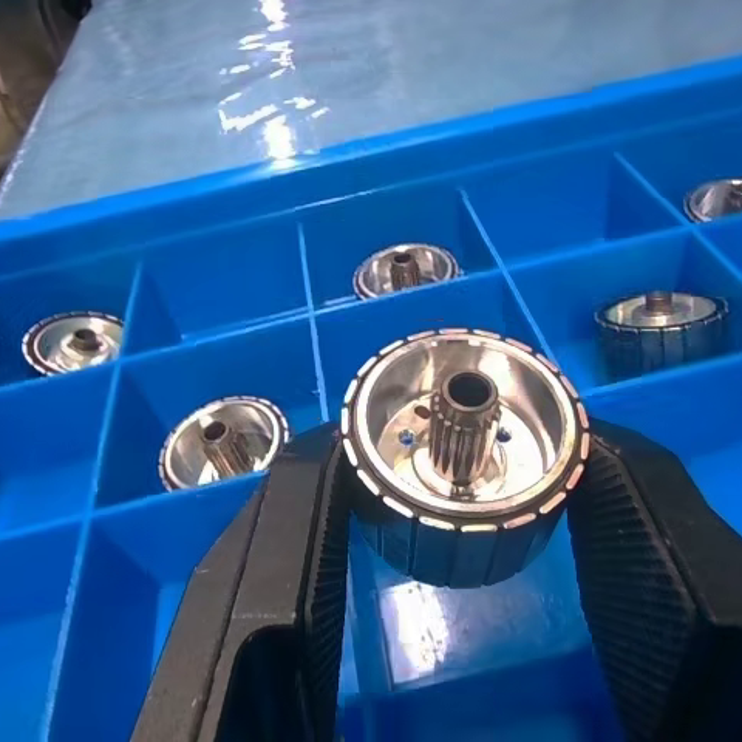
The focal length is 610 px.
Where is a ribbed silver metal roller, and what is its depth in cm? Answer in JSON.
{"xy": [464, 425], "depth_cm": 8.3}
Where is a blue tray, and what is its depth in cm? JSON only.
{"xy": [48, 549], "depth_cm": 12.7}
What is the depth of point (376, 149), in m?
0.17
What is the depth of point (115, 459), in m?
0.14
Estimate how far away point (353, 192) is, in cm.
17.9
